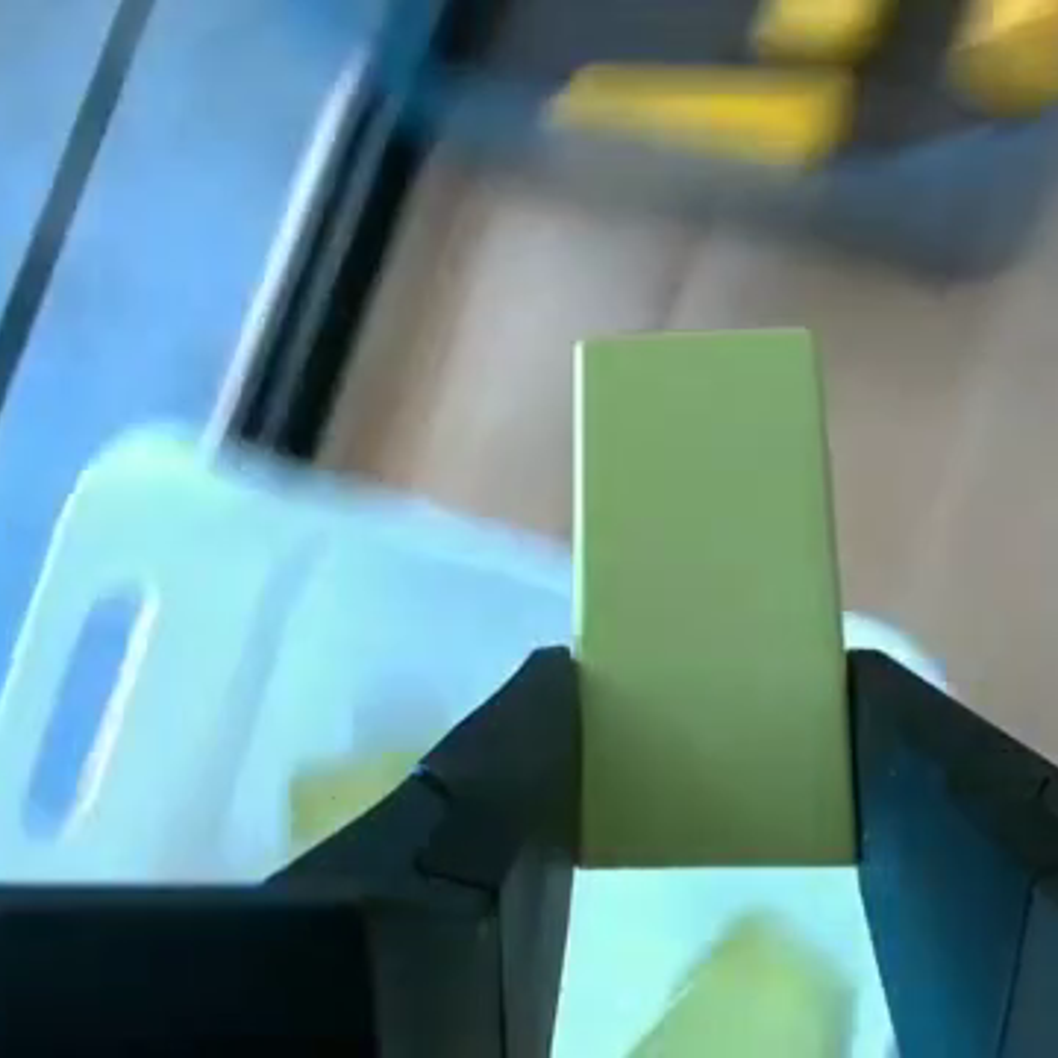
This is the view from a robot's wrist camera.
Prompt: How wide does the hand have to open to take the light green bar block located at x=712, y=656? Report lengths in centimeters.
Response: ~2.8 cm

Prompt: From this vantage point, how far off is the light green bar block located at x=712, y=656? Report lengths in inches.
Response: ~4.0 in

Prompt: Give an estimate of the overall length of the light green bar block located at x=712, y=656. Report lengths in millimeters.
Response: ~62 mm

